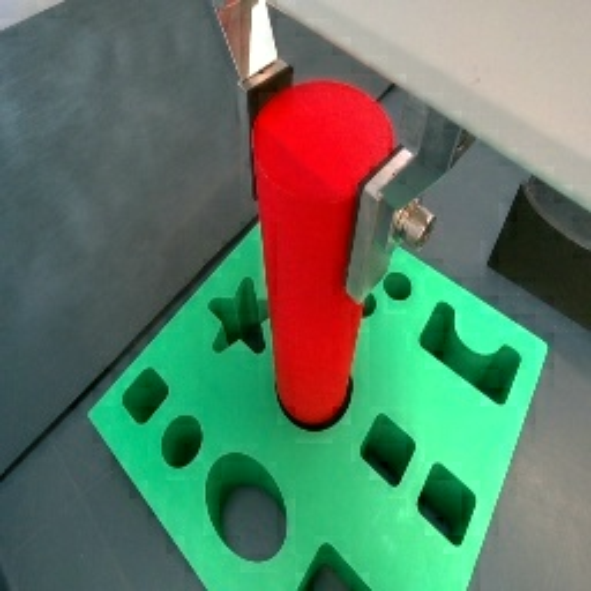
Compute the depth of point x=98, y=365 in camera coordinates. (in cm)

About 31.0 cm

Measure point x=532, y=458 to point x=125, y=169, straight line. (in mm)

About 377 mm

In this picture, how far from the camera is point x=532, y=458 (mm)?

About 266 mm

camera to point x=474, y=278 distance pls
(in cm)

About 34.7 cm

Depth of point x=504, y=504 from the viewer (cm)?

About 25.2 cm

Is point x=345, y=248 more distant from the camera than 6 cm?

Yes

